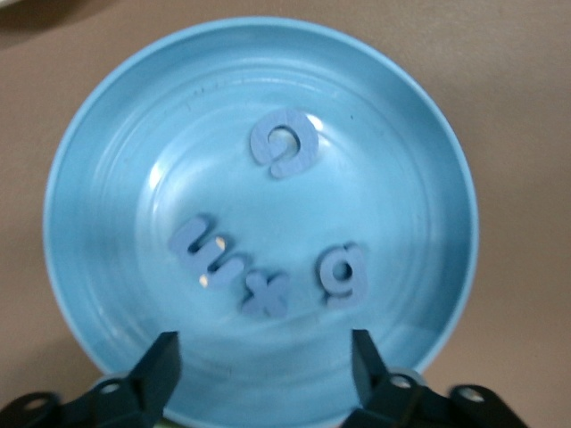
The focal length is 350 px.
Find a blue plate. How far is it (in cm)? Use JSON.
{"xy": [107, 178], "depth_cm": 16.6}
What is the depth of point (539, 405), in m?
0.208
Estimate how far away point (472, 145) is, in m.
0.177
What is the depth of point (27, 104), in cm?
17.0
